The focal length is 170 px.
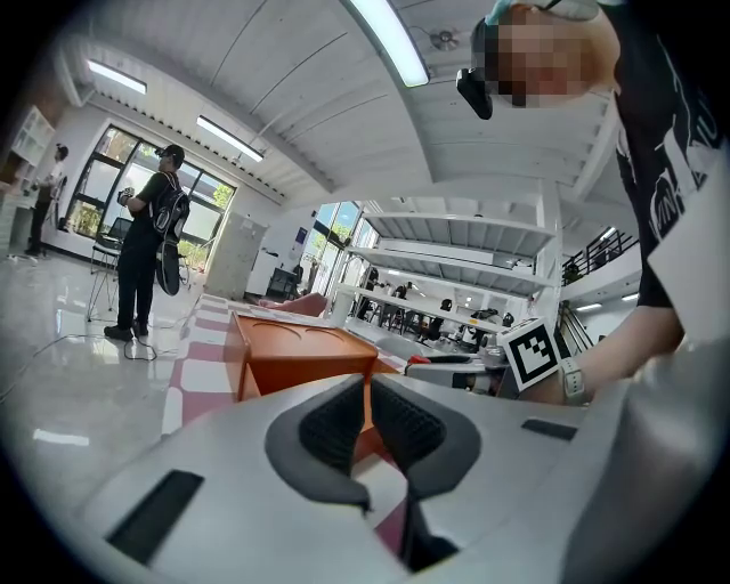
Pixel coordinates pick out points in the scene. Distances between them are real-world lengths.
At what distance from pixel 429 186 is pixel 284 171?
2.756 m

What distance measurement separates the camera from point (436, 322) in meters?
3.043

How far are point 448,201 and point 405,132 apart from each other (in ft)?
17.139

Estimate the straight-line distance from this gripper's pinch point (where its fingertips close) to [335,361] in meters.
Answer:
0.162

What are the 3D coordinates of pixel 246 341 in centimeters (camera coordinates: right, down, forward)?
(-13.3, 5.6, 16.8)

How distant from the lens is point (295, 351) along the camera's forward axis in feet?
0.725

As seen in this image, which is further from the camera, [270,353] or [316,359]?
[316,359]

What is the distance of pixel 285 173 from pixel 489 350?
4.065 metres

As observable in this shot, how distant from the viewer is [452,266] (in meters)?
1.401

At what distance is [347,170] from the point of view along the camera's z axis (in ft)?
8.254

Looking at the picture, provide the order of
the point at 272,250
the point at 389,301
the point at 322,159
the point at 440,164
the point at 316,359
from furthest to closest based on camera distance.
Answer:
the point at 272,250
the point at 322,159
the point at 440,164
the point at 389,301
the point at 316,359

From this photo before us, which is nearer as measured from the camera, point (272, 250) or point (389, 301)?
point (389, 301)

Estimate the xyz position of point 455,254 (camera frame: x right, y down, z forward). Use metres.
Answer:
(3.175, -1.302, 5.606)

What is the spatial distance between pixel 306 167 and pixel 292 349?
3.241 metres

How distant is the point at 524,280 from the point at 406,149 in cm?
199.6

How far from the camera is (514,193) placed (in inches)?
59.95

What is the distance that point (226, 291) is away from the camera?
3.068 metres

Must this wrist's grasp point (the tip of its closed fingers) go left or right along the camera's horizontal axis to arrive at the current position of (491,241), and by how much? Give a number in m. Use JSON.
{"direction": "right", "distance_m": 1.258}

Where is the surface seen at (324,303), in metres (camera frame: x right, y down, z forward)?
(-0.458, 0.137, 1.893)

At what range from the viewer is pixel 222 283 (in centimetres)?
297.7

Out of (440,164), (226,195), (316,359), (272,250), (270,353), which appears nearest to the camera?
(270,353)

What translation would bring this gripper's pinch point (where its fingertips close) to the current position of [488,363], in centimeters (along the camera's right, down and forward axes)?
(14.2, 3.4, 6.5)

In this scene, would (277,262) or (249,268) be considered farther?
(277,262)

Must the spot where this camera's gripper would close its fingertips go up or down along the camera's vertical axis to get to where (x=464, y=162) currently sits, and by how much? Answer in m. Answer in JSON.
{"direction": "up", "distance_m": 1.651}

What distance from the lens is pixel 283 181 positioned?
321.9 centimetres

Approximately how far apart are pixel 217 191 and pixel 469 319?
4.956 metres

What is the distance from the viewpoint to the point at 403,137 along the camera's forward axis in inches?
63.85
